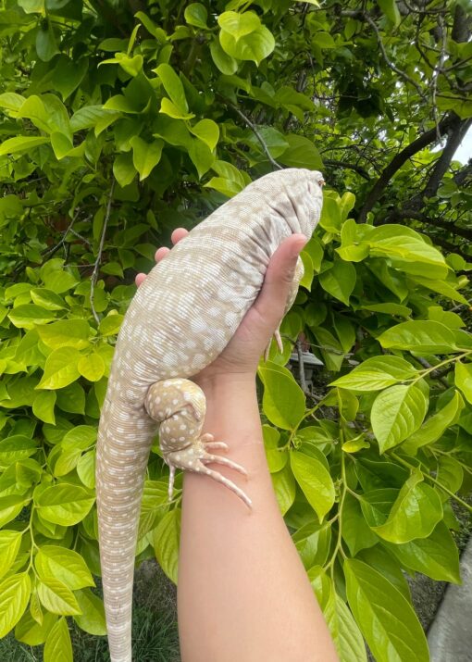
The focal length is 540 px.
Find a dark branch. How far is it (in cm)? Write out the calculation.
Location: (400, 163)
Opposite edges: (358, 221), (453, 113)
Span in the image = √((453 - 358)² + (221 - 113)²) = 144 px
Real span ≈ 24.9 cm
Depth = focal length · real span / span in the image = 540 · 24.9 / 144 = 93.4 cm
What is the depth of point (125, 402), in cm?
56.8
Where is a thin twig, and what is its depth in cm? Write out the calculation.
Location: (99, 254)
Opposite edges: (95, 320), (114, 180)
Span in the image = √((114 - 95)² + (320 - 180)²) = 141 px
Real span ≈ 18.0 cm
Depth = focal length · real span / span in the image = 540 · 18.0 / 141 = 68.9 cm
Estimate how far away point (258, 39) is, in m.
0.510
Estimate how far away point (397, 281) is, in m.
0.612
